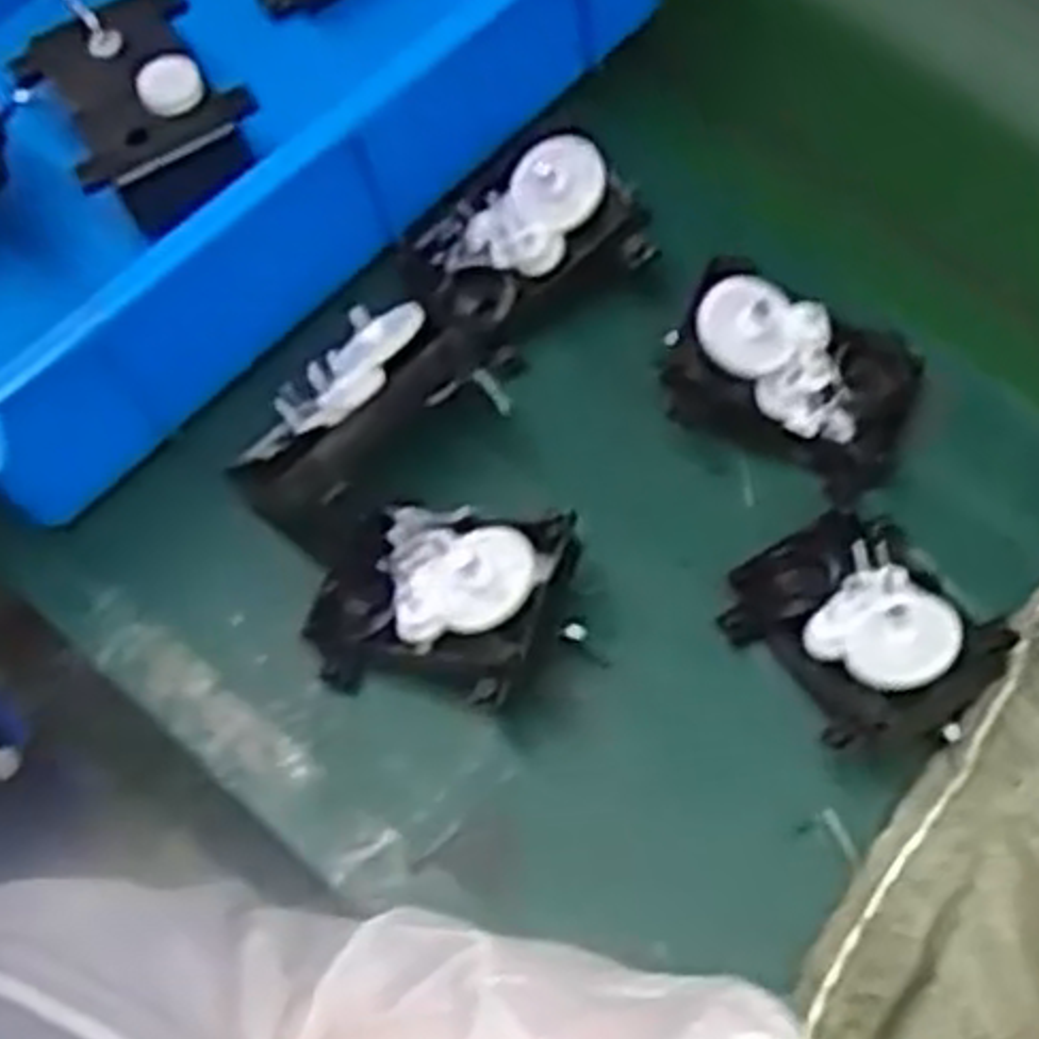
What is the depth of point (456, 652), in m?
0.55
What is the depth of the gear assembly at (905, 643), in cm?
56.5
